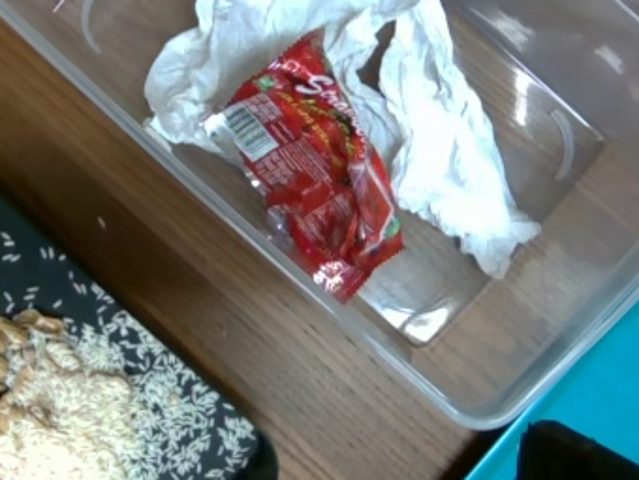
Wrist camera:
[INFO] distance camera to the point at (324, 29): 30.0 cm
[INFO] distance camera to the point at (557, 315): 36.3 cm
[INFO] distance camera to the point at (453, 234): 34.4 cm
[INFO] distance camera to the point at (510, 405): 25.9 cm
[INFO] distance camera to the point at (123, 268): 34.0 cm
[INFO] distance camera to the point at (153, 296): 34.2 cm
